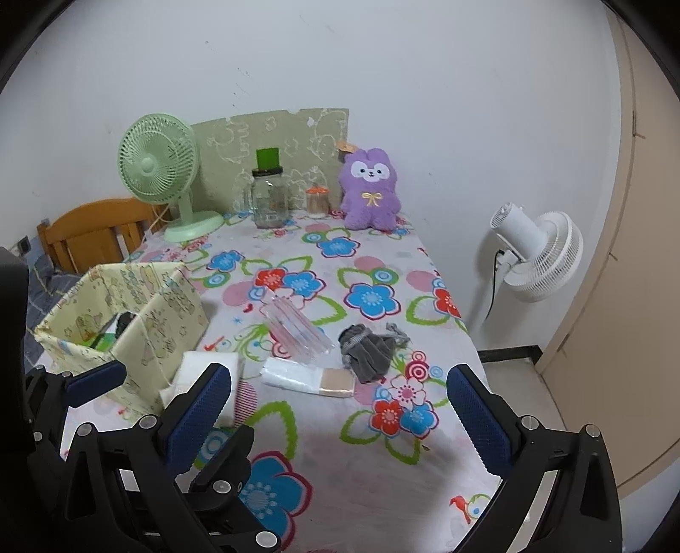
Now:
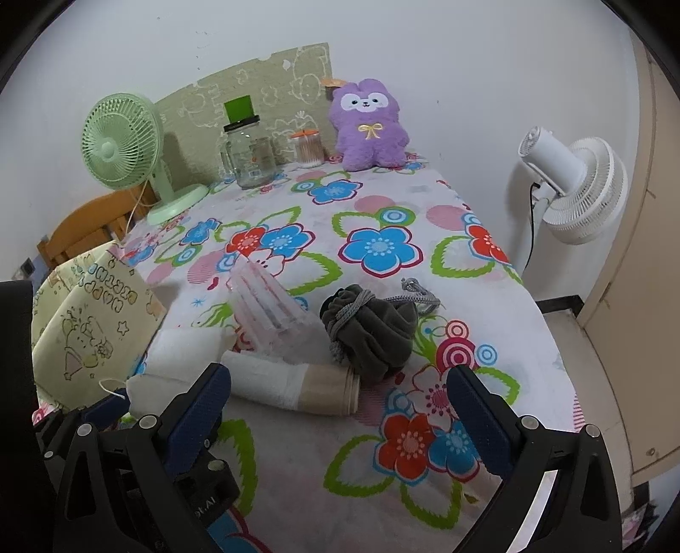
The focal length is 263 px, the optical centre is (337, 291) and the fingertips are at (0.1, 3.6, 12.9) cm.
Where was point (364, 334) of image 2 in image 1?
[365, 353]
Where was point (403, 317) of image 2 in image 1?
[387, 346]
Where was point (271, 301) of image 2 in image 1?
[303, 327]
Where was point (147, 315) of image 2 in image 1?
[198, 324]
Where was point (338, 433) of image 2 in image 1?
[347, 408]
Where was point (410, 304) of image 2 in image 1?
[392, 339]
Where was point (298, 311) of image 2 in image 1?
[321, 335]
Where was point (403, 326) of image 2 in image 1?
[387, 351]
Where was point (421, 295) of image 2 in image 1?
[398, 334]
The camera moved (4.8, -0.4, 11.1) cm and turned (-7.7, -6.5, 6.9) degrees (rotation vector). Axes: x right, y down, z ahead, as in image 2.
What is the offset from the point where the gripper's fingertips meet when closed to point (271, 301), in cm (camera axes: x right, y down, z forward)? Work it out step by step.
In image 1: (303, 327)
Lens distortion: small
Without the rotation = (303, 327) rotated by (7.7, 6.5, -6.9) degrees = (336, 293)
Parallax in x = 336 − 271 = 65 px
Pixels from centre = 336 − 337 = -1 px
Depth = (focal length × move right − pixels from centre × move ahead) / parallax = (263 × 4.8 − (-1) × 11.1) / 65 = (1262.4 − (-11.1)) / 65 = 1273.5 / 65 = 19.6 cm
Right of the camera ≈ -5.1 cm
Down from the camera ≈ 0.7 cm
From the fingertips = (right, down, depth) − fingertips = (-5.1, 0.7, 19.6) − (0.1, 3.6, 12.9) = (-5.2, -2.9, 6.7) cm
Is that point where the fingertips would close? no
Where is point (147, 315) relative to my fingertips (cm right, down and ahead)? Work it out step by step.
In image 1: (198, 324)
Lens distortion: too large to triangulate
Depth ≈ 20.6 cm
Right of the camera ≈ -18.6 cm
Down from the camera ≈ 2.4 cm
From the fingertips = (right, down, depth) − fingertips = (-18.6, 2.4, 20.6) − (0.1, 3.6, 12.9) = (-18.7, -1.2, 7.7) cm
Is that point where the fingertips would close? no
